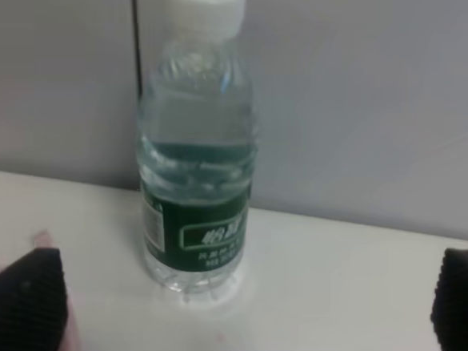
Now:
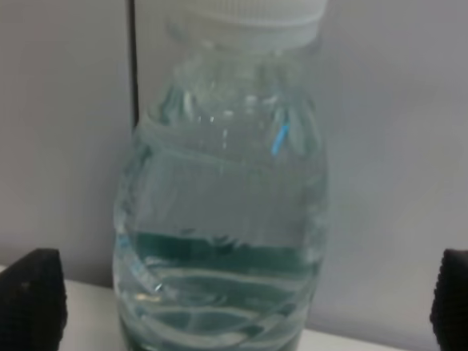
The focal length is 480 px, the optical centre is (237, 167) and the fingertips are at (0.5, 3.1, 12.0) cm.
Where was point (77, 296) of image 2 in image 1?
[102, 195]
